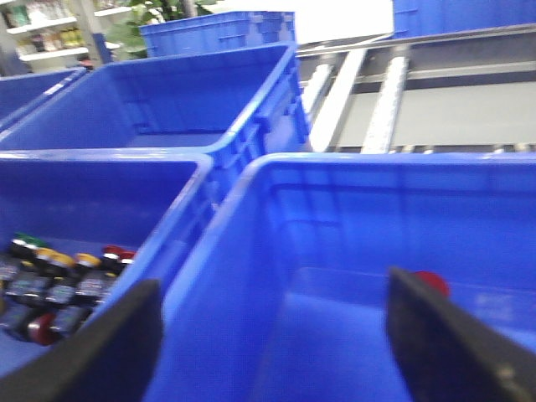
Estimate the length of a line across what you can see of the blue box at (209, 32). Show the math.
Real span ~ 59.5 cm
Edge pixels: (146, 42), (293, 21)
Span in pixels = sqrt((293 - 146)**2 + (42 - 21)**2) = 148 px
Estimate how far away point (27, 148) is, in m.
0.686
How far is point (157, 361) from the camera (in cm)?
11.1
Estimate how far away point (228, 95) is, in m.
0.746
